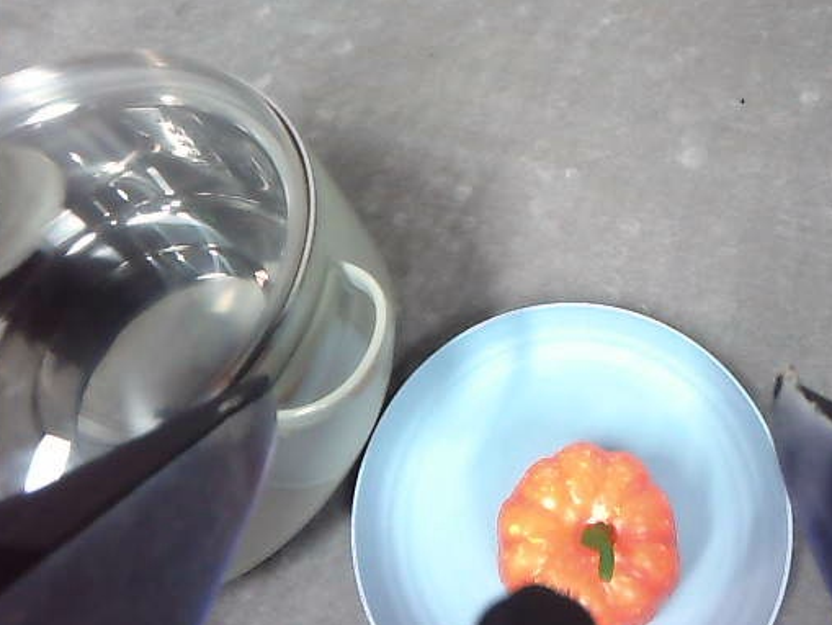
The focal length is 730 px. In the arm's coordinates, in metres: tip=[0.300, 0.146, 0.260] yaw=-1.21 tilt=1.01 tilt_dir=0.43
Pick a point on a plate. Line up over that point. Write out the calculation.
Plate: pixel (463, 468)
Where the gripper would land: (571, 607)
Offset right in the image ≈ -0.054 m
Offset up in the image ≈ 0.073 m
Image right, in the arm's axes = (cos(yaw), sin(yaw)) = (cos(-1.21), sin(-1.21)) = (0.353, -0.936)
Image up, in the arm's axes = (-sin(yaw), cos(yaw)) = (0.936, 0.353)
Move = offset right * image right + offset up * image up = -0.054 * (0.353, -0.936) + 0.073 * (0.936, 0.353) = (0.049, 0.076) m
Goal = tip + move = (0.300, 0.146) + (0.049, 0.076) = (0.349, 0.222) m
Distance to move = sqrt(0.049^2 + 0.076^2) = 0.090 m
Lined up before the move (within 0.02 m)? 0.090 >= 0.02, so no
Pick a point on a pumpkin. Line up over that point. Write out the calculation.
Pumpkin: pixel (585, 537)
Where the gripper would land: (571, 607)
Offset right in the image ≈ 0.007 m
Offset up in the image ≈ 0.024 m
Image right, in the arm's axes = (cos(yaw), sin(yaw)) = (cos(-1.21), sin(-1.21)) = (0.353, -0.936)
Image up, in the arm's axes = (-sin(yaw), cos(yaw)) = (0.936, 0.353)
Move = offset right * image right + offset up * image up = 0.007 * (0.353, -0.936) + 0.024 * (0.936, 0.353) = (0.025, 0.002) m
Goal = tip + move = (0.300, 0.146) + (0.025, 0.002) = (0.325, 0.148) m
Distance to move = sqrt(0.025^2 + 0.002^2) = 0.025 m
Lined up before the move (within 0.02 m)? 0.025 >= 0.02, so no
